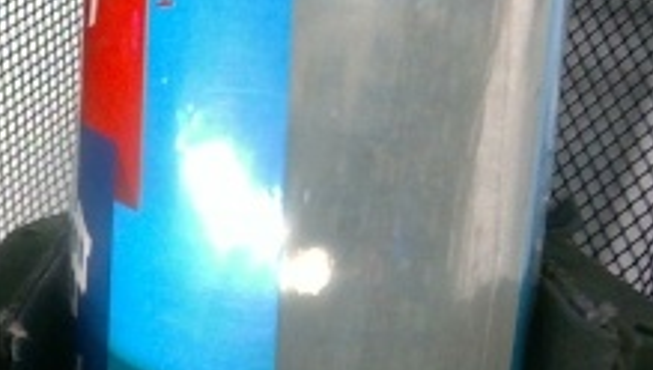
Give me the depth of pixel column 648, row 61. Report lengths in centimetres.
The scene depth at pixel column 648, row 61 is 17 cm.

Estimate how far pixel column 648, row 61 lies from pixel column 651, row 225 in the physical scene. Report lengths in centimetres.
As the crow flies, pixel column 651, row 225 to pixel column 648, row 61 is 4 cm.

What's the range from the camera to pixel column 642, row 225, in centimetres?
From the lens, pixel column 642, row 225 is about 16 cm away.

